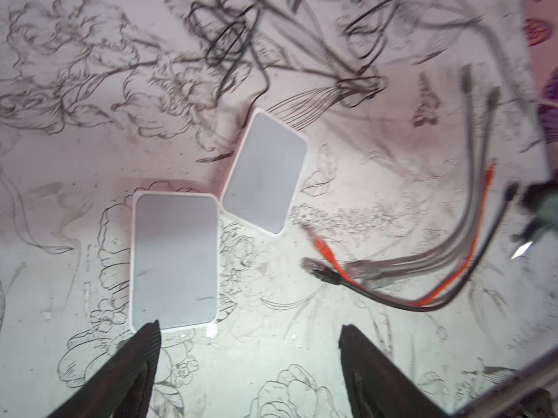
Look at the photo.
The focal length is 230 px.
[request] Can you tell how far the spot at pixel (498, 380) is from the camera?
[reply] 413 mm.
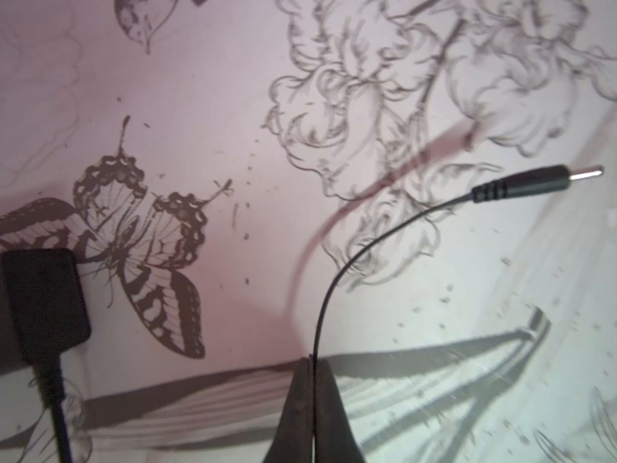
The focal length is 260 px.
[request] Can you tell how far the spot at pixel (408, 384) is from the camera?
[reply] 105 mm.
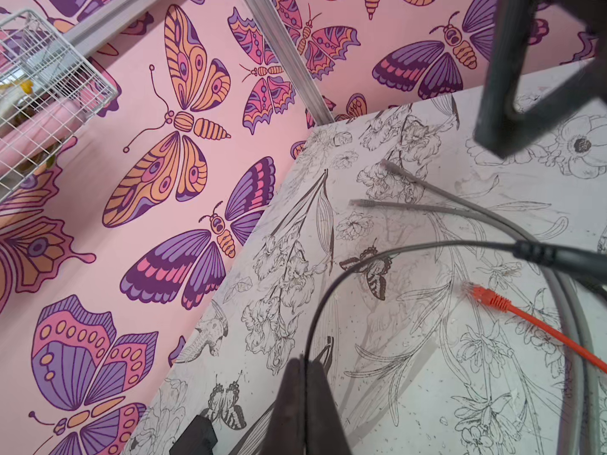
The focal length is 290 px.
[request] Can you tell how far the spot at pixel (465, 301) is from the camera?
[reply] 307 mm.
